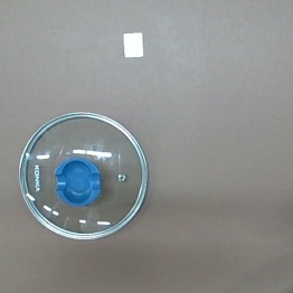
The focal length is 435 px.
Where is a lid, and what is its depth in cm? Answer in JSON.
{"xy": [85, 176], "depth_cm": 53.2}
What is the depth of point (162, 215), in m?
0.590
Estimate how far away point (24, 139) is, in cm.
58.0
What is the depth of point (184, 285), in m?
0.600
